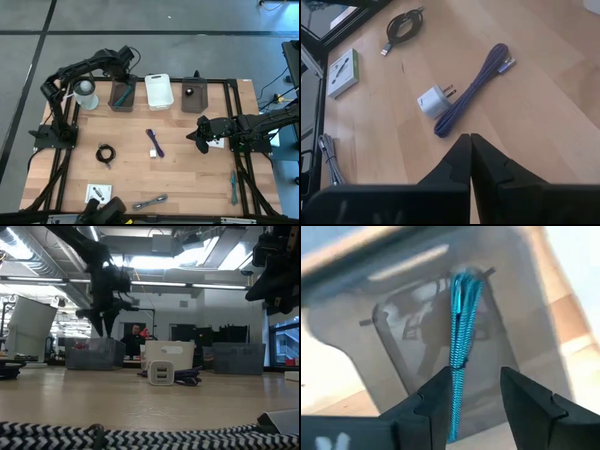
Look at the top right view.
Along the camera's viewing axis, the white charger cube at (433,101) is 285 millimetres out.
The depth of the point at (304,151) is 415 millimetres.
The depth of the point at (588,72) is 234 millimetres.
